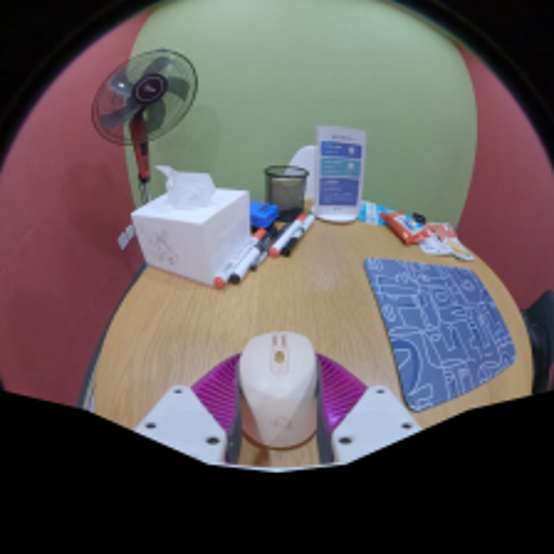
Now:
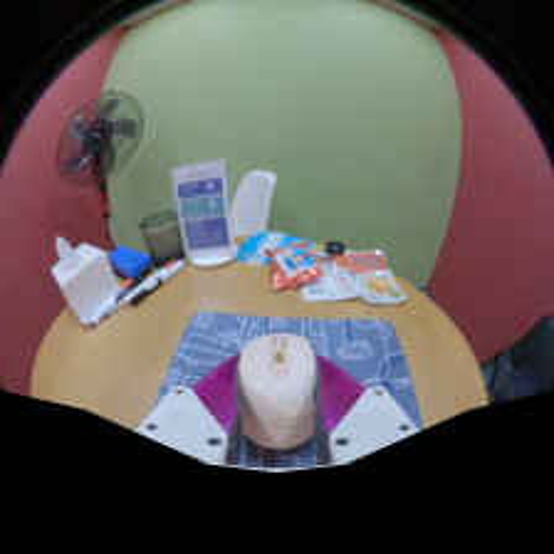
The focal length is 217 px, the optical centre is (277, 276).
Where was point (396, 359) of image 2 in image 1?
[485, 292]
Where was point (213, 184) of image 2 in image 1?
[355, 149]
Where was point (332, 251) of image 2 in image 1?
[419, 220]
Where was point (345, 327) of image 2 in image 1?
[456, 271]
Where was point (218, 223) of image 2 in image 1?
[353, 185]
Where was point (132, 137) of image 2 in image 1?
[183, 98]
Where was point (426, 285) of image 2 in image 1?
hidden
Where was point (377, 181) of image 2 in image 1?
[408, 167]
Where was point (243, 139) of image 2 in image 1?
[292, 115]
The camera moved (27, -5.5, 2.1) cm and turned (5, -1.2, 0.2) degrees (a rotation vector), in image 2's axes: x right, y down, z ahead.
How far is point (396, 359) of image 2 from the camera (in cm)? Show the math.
In image 1: (485, 292)
Lens distortion: too large to triangulate
Estimated depth ≈ 23.7 cm
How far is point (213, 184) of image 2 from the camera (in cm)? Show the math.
In image 1: (355, 149)
Lens distortion: too large to triangulate
Estimated depth ≈ 34.6 cm
